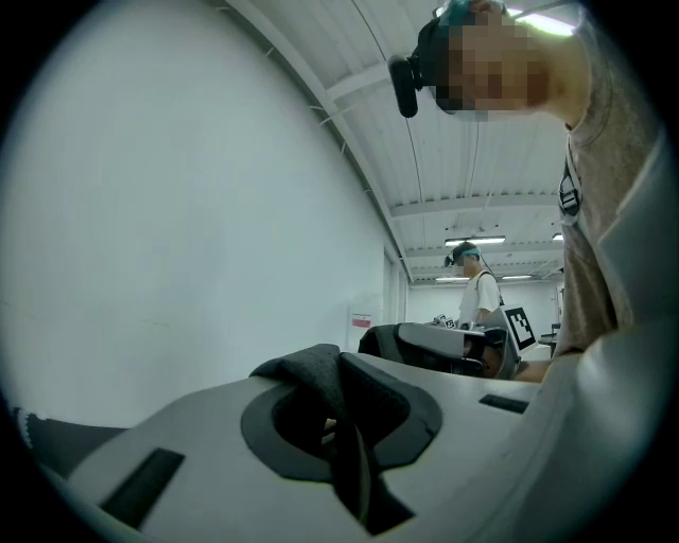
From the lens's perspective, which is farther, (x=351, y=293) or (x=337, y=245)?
(x=351, y=293)

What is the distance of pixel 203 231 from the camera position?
0.47 meters

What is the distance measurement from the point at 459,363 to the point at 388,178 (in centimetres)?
236.3

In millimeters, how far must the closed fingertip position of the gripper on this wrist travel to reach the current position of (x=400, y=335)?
82

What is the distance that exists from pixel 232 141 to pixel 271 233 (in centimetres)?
48.5

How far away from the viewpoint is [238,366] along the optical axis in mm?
544

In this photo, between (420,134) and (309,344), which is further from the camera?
(420,134)

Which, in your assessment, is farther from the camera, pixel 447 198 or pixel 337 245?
pixel 447 198

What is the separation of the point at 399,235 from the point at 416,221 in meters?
0.52

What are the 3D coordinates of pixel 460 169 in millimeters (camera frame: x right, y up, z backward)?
(1537, 1306, -1540)

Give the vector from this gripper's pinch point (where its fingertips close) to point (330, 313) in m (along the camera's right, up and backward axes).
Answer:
(-0.079, -0.261, -1.069)

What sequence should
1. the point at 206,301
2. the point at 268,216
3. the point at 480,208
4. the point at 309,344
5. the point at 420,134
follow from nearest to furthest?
the point at 206,301 < the point at 268,216 < the point at 309,344 < the point at 420,134 < the point at 480,208

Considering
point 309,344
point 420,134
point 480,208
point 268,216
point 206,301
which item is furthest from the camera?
point 480,208

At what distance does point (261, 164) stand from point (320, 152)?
706mm

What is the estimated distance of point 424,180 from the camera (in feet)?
6.17

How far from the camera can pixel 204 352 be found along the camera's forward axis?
17.21 inches

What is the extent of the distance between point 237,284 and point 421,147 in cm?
215.3

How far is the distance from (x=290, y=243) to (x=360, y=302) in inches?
31.13

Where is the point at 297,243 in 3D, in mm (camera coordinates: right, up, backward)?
(-248, 167, -915)

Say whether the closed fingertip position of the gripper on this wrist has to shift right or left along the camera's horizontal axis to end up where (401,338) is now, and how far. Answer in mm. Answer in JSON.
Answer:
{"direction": "right", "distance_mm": 59}

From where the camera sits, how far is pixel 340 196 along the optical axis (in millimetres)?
1422

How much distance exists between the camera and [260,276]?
689mm

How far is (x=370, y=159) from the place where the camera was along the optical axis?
67.17 inches

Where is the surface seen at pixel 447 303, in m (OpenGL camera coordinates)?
(3.756, -1.131, -4.952)

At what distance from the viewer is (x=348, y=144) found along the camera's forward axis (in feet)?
4.46

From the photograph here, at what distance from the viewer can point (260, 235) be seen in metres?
0.69

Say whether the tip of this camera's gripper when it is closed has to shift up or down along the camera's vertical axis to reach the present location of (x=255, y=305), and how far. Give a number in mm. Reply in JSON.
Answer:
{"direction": "down", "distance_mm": 99}
